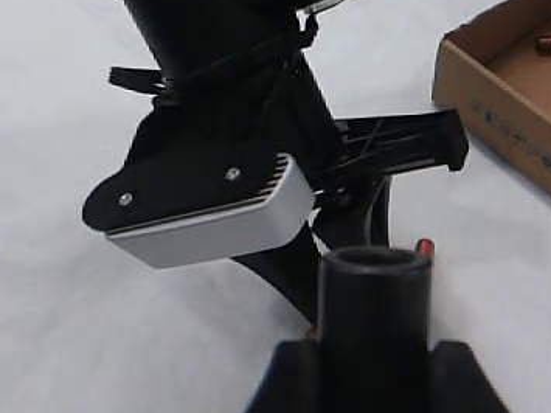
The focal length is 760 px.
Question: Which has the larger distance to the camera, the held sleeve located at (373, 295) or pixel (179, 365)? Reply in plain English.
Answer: Comparing how far the held sleeve located at (373, 295) and pixel (179, 365) are from the camera, the farther is pixel (179, 365).

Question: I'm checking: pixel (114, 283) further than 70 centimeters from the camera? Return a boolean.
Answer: False

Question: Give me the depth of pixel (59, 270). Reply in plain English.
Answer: Seen from the camera, pixel (59, 270) lies at a depth of 40.0 centimeters.

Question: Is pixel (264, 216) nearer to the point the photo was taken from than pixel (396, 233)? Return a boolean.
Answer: True

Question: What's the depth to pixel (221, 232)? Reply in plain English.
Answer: The picture puts pixel (221, 232) at a depth of 23.1 centimeters.

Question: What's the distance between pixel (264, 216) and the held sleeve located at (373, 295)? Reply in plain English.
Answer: The real-world distance between pixel (264, 216) and the held sleeve located at (373, 295) is approximately 11.2 centimeters.

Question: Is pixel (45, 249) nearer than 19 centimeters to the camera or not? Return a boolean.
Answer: False

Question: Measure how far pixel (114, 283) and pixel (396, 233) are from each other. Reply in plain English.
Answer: A string stretched from pixel (114, 283) to pixel (396, 233) would measure 14.4 centimeters.

